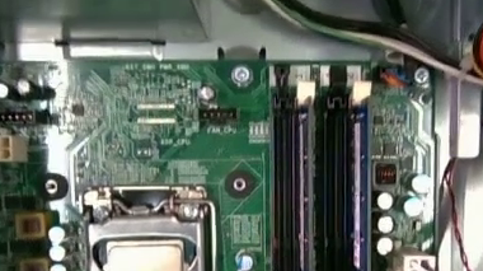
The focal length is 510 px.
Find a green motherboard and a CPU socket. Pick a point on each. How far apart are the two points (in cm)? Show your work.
Green motherboard: pixel (73, 210), depth ≈ 20.1 cm
CPU socket: pixel (149, 265), depth ≈ 20.0 cm
Offset across the image ≈ 3.8 cm
Depth offset = 20.1 - 20.0 = 0.1 cm
Straight-line distance = sqrt(offset across the image^2 + depth offset^2) = sqrt(3.8^2 + 0.1^2) = 3.8 cm
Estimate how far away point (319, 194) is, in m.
0.204
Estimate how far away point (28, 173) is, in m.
0.200
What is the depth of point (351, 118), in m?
0.191
